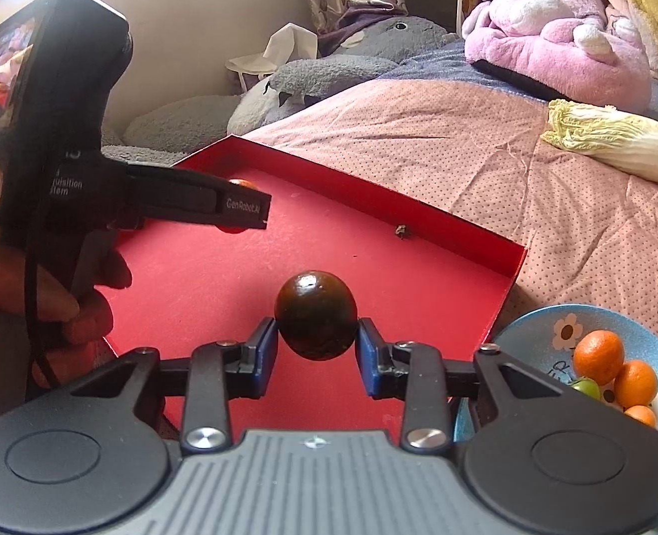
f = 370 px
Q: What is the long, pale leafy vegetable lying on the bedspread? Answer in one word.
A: Cabbage
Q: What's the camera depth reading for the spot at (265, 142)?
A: 44.6 cm.
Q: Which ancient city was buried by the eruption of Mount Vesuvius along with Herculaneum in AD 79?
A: Pompeii was buried along with Herculaneum in that eruption.
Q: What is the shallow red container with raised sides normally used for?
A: It is normally used for holding or carrying small items.
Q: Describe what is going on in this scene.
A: A gripper is holding a dark, shiny round item over a shallow red tray on a bed with a spotted pink cover. A hand holds another black device on the left, and a blue dish with small orange fruits sits on the right. Plush toys and a pale leafy vegetable are further back.
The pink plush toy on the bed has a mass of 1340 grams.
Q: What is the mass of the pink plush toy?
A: 1340 grams
